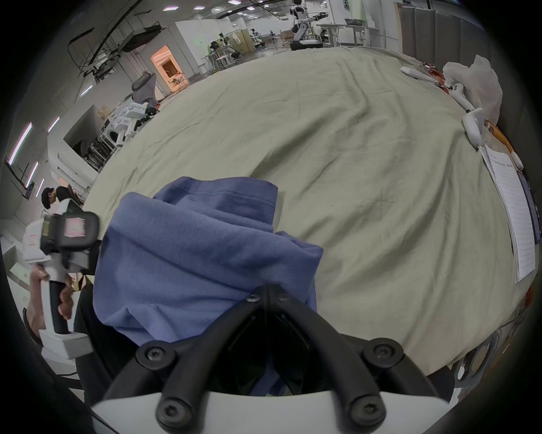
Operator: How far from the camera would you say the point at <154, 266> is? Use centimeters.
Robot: 11.5 centimeters
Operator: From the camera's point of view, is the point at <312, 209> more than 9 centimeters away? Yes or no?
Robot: yes
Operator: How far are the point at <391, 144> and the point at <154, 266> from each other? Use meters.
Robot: 0.264 meters
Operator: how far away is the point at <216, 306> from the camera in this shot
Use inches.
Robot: 4.2 inches
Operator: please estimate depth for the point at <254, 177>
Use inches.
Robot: 6.1 inches
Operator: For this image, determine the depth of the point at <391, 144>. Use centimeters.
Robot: 12.9 centimeters
